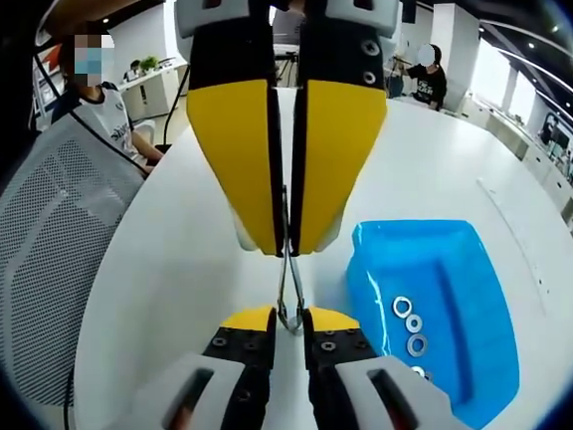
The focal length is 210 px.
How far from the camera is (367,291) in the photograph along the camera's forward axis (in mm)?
112

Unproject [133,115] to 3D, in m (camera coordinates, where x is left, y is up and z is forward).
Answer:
(2.613, 1.672, 2.591)

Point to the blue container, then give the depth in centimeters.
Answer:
(441,300), 13.9 centimeters

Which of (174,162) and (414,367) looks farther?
(174,162)

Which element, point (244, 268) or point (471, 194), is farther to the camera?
point (471, 194)

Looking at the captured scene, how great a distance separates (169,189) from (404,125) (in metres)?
0.49

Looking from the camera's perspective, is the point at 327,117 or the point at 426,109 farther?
the point at 426,109

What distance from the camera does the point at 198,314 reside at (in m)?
0.14

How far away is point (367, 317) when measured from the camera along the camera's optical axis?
11.0 cm

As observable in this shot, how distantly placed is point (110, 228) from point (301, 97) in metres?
0.28

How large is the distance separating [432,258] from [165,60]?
471.2 centimetres

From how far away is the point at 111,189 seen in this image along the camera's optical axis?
20.5 cm

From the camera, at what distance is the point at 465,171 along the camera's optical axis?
290 mm

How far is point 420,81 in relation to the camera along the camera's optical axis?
1.42 metres

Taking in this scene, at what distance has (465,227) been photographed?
0.443ft

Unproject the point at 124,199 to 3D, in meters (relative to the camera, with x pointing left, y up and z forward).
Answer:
(0.219, 0.020, 0.224)

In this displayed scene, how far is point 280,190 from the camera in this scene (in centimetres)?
5.8

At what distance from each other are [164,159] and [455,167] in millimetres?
514
